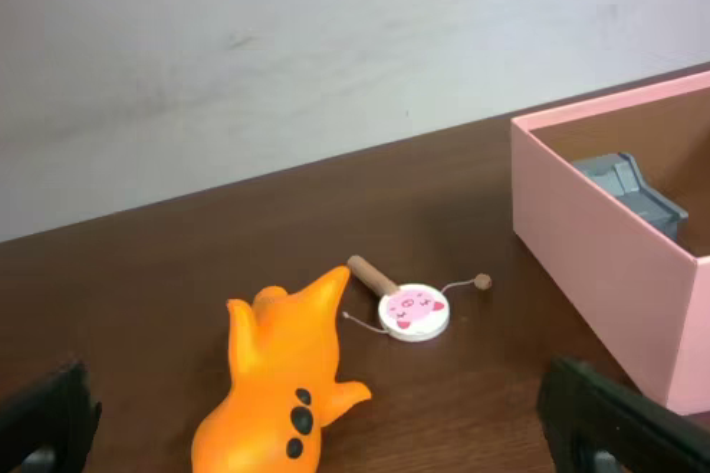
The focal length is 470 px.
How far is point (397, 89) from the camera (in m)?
0.595
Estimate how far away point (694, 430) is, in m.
0.063
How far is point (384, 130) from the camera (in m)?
0.620
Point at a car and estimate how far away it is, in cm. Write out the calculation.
Position in the image: (631, 193)
Edge pixels: (596, 157), (684, 222)
Span in the image = √((684 − 596)² + (222 − 157)²) = 109 px
True span ≈ 6.6 cm
Distance = focal length × true span / span in the image = 470 × 6.6 / 109 = 28.5 cm
